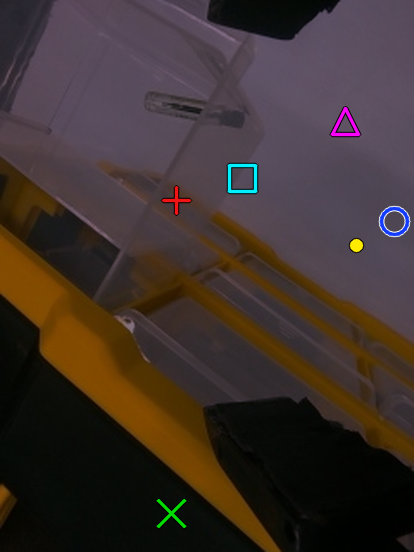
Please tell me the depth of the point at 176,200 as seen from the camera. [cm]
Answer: Approx. 13.3 cm
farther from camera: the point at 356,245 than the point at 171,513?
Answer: Yes
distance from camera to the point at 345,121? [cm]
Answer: Approx. 35.9 cm
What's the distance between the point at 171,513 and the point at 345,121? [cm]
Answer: Approx. 36.4 cm
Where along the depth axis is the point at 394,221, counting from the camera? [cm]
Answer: Approx. 36.0 cm
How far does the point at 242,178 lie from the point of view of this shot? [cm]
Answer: Approx. 40.0 cm
